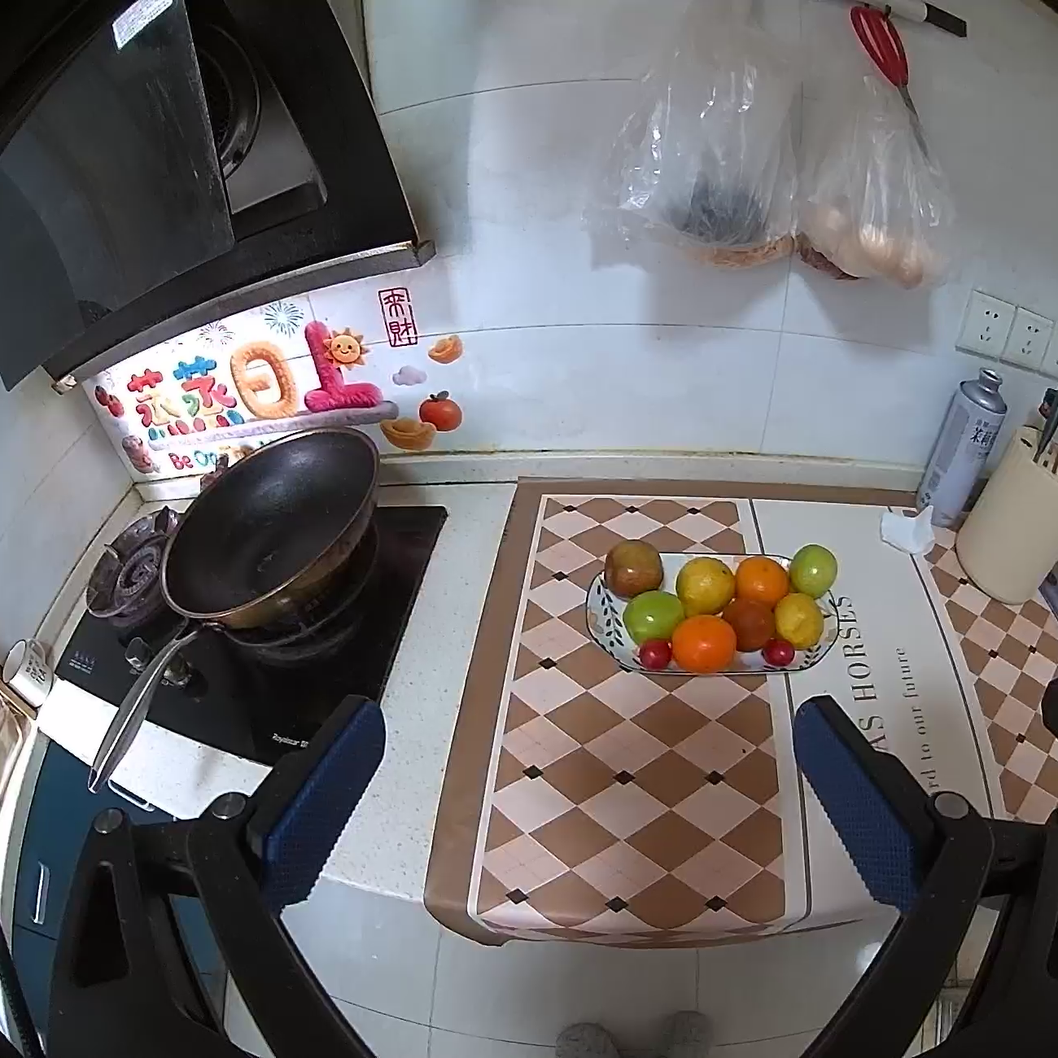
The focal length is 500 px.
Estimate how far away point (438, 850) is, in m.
0.373
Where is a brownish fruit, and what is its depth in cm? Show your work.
Position in the image: (633, 568)
Edges: (604, 577), (660, 558)
Span in pixels = √((660 − 604)² + (577 − 558)²) = 59 px
Real span ≈ 6.1 cm
Depth = focal length × real span / span in pixels = 500 × 6.1 / 59 = 51.7 cm
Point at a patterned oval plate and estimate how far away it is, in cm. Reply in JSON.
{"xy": [815, 648], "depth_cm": 47.8}
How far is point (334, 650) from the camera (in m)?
0.517
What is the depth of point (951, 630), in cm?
49.5
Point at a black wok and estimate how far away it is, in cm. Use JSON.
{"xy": [268, 530], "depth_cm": 57.0}
